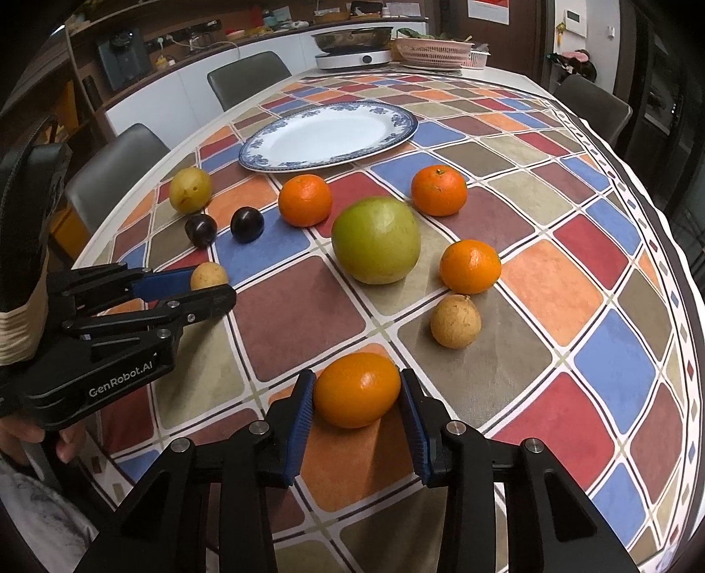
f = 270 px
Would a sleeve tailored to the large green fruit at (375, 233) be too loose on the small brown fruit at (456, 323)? Yes.
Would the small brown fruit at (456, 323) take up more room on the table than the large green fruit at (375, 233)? No.
